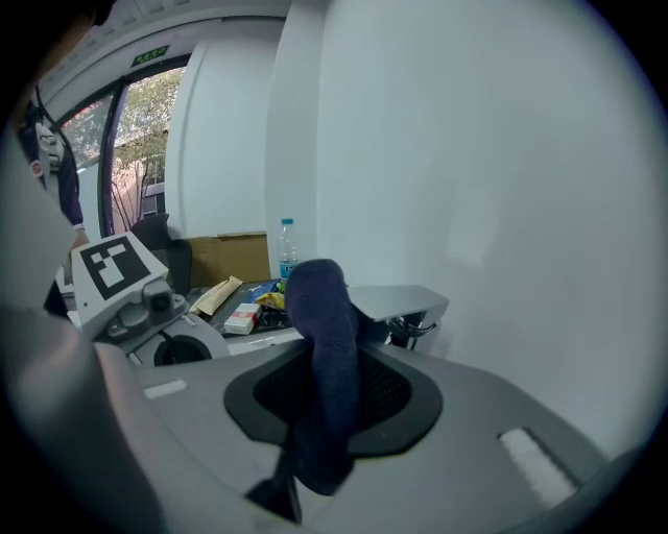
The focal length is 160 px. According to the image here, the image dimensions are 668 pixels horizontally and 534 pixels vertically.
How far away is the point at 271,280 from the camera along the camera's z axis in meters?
0.531

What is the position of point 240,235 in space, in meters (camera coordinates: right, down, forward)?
(-0.495, -0.153, 0.742)

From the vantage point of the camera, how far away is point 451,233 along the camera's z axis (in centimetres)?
15.3

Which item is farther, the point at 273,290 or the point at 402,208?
the point at 273,290

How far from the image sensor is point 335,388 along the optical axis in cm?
8.2

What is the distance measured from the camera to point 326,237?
21.12 inches

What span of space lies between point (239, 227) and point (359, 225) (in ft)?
2.405

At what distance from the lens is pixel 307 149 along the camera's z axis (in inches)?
20.34

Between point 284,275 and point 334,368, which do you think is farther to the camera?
point 284,275

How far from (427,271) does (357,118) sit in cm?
35.9

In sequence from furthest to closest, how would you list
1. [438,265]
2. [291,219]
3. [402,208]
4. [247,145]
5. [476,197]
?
[247,145], [291,219], [402,208], [438,265], [476,197]

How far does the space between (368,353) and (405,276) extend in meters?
0.168

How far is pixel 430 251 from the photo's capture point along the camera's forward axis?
0.598 feet

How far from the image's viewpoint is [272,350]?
0.267 ft

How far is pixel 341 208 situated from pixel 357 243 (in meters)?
0.120

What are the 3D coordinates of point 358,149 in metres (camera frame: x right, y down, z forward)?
(0.050, -0.251, 0.297)

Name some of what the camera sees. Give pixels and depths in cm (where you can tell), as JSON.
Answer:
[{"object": "dark blue cloth", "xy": [323, 344], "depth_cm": 8.7}, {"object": "faucet", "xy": [405, 305]}]

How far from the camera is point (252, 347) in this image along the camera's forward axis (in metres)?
0.268
